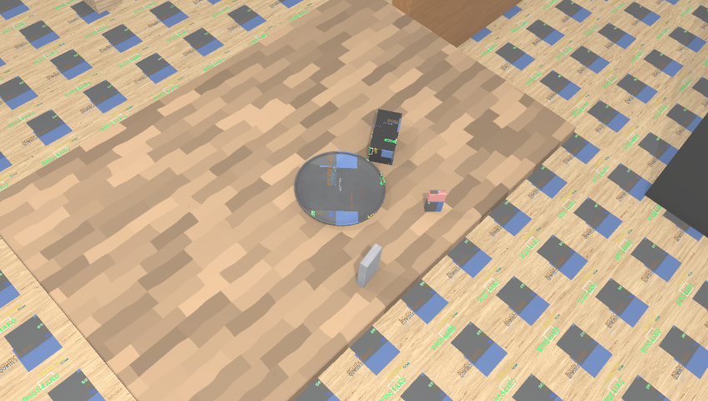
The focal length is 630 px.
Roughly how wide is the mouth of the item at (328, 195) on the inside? 15.3 centimetres
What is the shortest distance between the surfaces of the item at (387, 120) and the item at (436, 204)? 10.2 centimetres
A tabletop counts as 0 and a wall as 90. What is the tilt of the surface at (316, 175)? 0°
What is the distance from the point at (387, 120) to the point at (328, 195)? 18.1 centimetres
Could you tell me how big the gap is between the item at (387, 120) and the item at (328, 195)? 0.5 centimetres
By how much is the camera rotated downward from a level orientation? 55°
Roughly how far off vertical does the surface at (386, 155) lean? 1°
